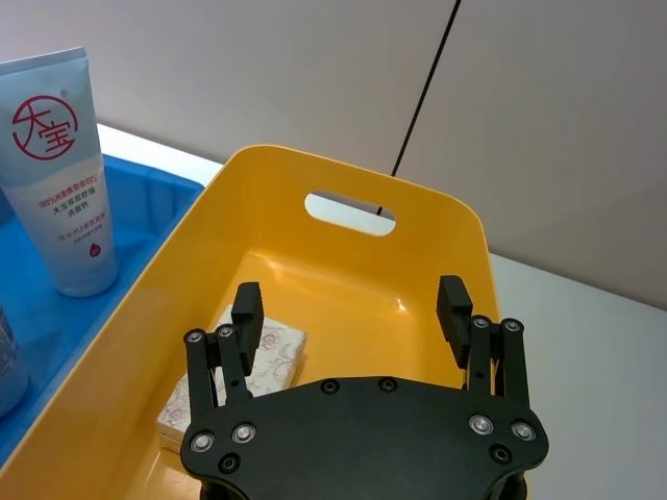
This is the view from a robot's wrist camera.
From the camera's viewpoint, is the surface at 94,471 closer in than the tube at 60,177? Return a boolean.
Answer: True
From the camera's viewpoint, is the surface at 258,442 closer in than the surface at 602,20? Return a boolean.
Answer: True
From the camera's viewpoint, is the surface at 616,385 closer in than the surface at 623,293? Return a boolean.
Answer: True
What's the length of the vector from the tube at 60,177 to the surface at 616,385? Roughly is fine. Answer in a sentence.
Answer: I get 495 millimetres.
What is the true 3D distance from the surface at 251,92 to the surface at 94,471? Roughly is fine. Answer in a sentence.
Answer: That's roughly 348 millimetres.
